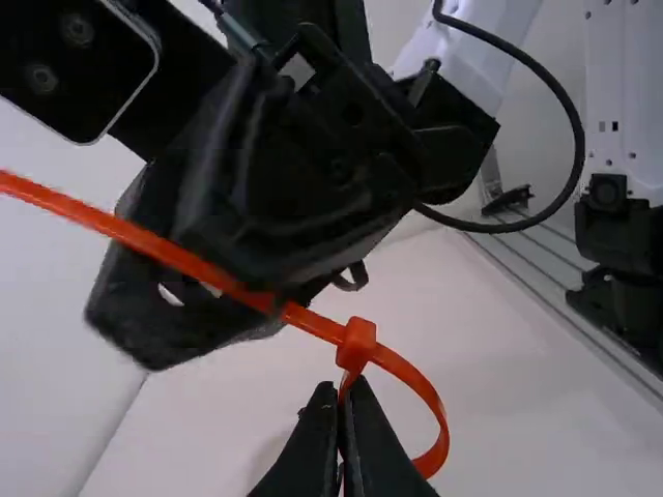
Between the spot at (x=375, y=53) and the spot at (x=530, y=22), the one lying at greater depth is the spot at (x=375, y=53).
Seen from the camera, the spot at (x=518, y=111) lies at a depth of 815 millimeters.
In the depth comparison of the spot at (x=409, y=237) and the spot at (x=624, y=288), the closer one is the spot at (x=624, y=288).
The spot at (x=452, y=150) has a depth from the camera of 218 millimeters.
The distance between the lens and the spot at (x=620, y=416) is 375 millimeters.
